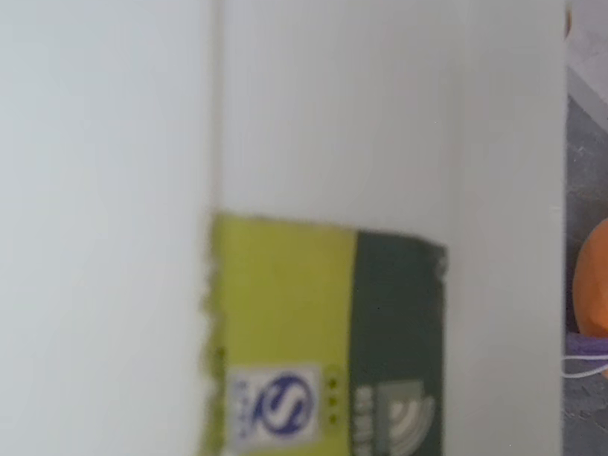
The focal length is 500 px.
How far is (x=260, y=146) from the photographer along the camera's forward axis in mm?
63

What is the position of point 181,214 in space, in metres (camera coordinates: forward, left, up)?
(0.059, 0.013, 0.001)

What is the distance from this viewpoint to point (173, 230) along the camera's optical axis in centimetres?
5.8

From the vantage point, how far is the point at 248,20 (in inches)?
2.57

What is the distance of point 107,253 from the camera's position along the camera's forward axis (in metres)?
0.056

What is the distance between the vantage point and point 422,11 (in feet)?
0.240

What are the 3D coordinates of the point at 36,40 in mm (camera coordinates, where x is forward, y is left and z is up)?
(59, 27, 18)

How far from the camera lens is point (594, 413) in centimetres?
30.8

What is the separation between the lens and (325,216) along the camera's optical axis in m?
0.064

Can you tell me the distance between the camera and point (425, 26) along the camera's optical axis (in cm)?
7.3

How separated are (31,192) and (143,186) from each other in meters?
0.011

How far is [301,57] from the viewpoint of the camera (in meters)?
0.067

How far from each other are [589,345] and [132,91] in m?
0.288

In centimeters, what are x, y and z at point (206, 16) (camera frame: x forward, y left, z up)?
(6.4, 1.1, 2.2)

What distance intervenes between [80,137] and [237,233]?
1.9 centimetres
